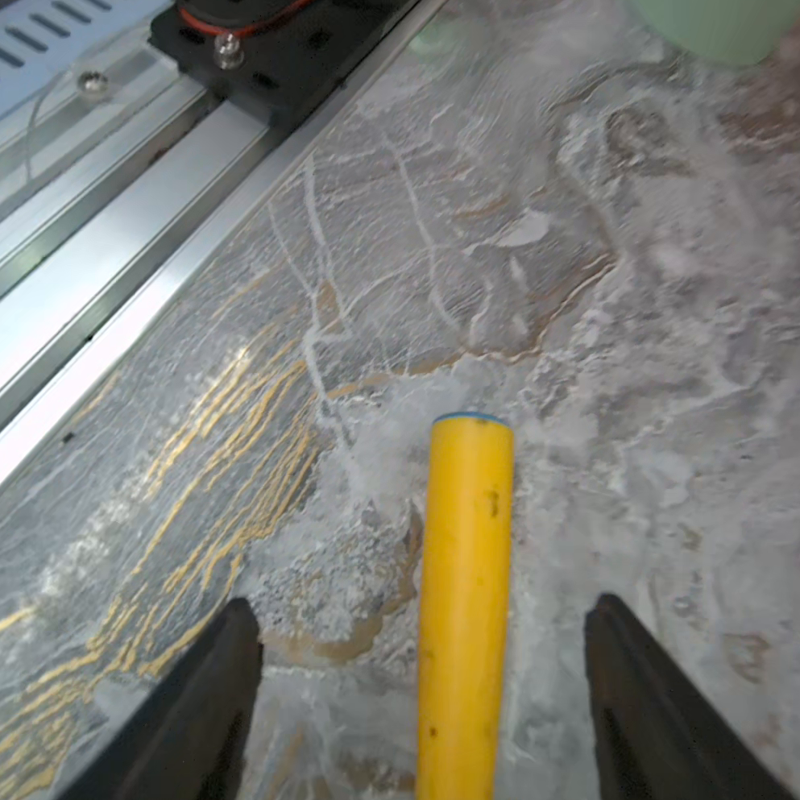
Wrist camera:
- left or right for the metal rail seen at (20, 312)
Reply in plain English.
- Easy: left.
- Are you pointing at the handle seen at (466, 555) closely enough that the miss is under 1.3cm?
- No.
- Would the metal rail seen at (20, 312) remain out ahead of the end effector after it moves 21cm forward?
- No.
- Given the wrist camera frame, should the end effector be moved up or down to point directly at the metal rail seen at (20, 312)? Reply in plain English.
- Should be up.
